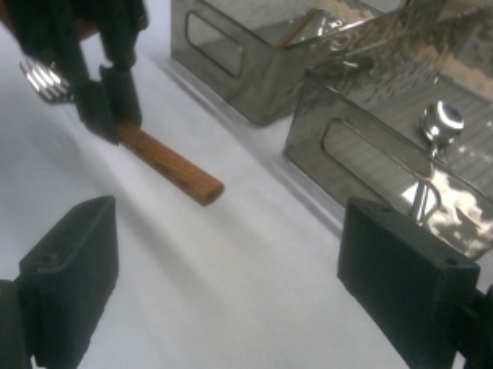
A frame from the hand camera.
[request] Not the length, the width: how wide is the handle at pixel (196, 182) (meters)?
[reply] 0.015 meters.
